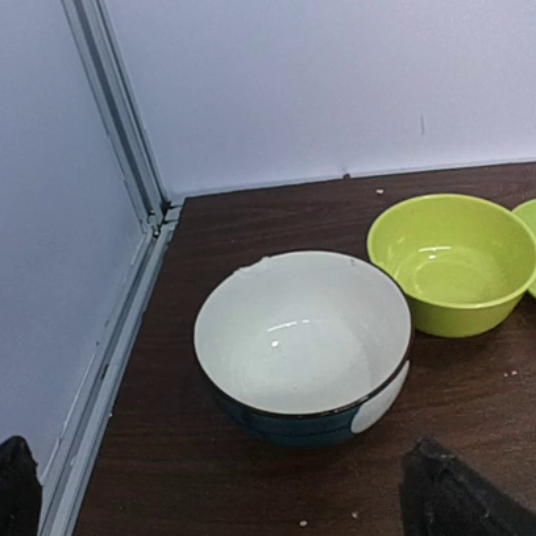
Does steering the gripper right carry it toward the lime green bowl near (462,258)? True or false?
true

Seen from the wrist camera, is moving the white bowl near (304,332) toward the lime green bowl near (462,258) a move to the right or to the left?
right

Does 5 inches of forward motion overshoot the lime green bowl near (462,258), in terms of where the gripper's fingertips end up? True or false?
false

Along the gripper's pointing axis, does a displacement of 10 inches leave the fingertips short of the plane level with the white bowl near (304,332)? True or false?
false

